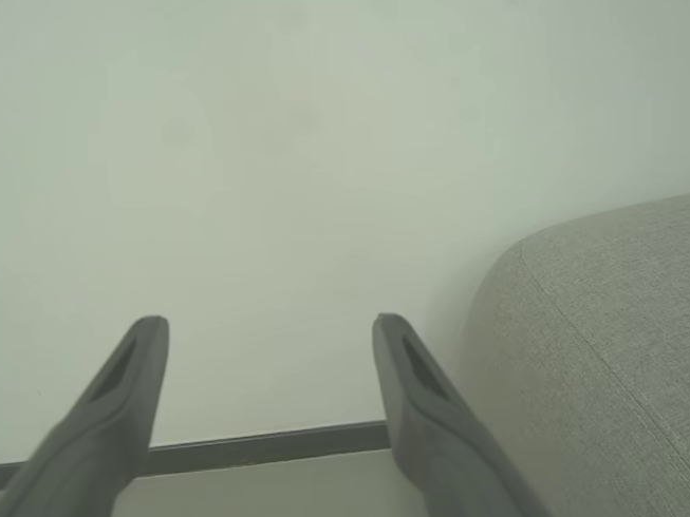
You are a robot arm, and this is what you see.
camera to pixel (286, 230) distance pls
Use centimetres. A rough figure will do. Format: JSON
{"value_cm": 51}
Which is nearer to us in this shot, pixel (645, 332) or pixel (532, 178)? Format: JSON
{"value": "pixel (645, 332)"}
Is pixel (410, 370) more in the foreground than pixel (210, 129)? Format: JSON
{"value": true}
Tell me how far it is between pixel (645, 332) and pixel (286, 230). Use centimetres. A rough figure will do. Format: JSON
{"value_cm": 31}
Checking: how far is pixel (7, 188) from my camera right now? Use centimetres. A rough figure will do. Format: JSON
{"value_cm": 47}
